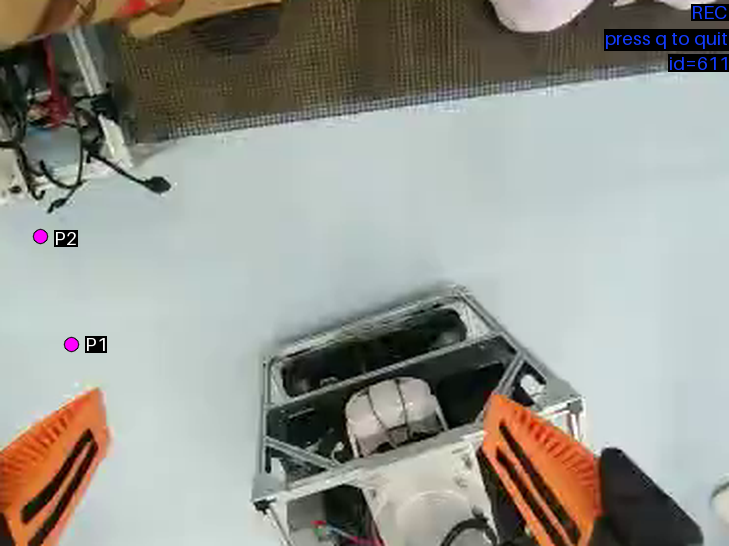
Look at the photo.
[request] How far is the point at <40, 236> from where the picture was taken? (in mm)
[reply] Roughly 1032 millimetres.
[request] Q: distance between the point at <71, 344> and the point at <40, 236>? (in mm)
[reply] Roughly 294 millimetres.
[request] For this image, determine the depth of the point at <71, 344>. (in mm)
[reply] Roughly 1132 millimetres.
